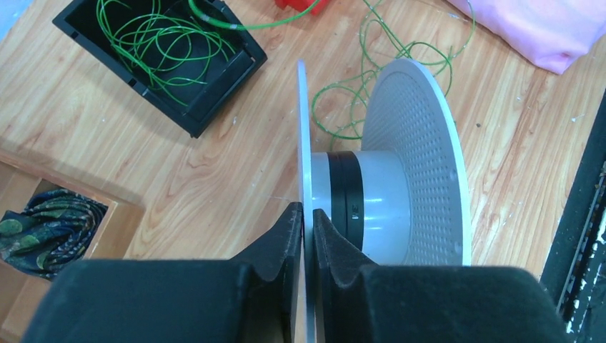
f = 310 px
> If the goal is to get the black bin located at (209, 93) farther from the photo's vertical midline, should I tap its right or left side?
right
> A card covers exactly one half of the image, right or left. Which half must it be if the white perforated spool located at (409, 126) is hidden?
right
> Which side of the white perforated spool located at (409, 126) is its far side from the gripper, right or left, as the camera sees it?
right
